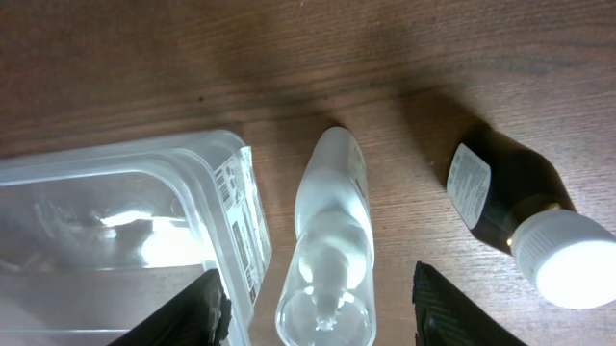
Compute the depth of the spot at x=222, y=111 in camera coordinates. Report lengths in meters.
0.221
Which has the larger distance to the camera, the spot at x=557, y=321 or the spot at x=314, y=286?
spot at x=557, y=321
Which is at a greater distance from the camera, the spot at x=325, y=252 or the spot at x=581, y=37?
spot at x=581, y=37
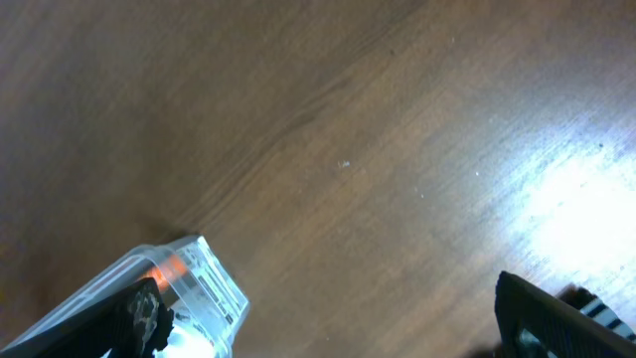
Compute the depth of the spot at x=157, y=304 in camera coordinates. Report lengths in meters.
0.089
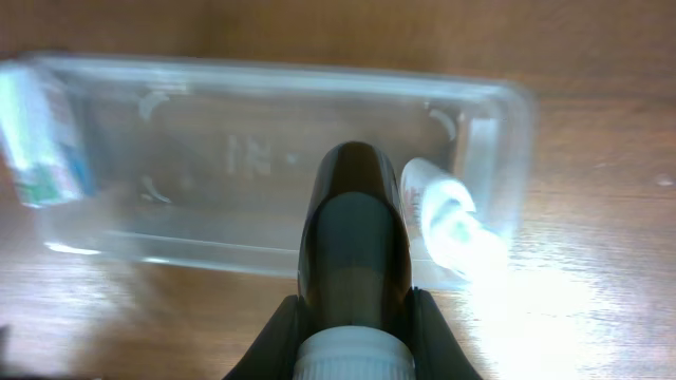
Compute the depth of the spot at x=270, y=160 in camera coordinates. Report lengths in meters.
0.321
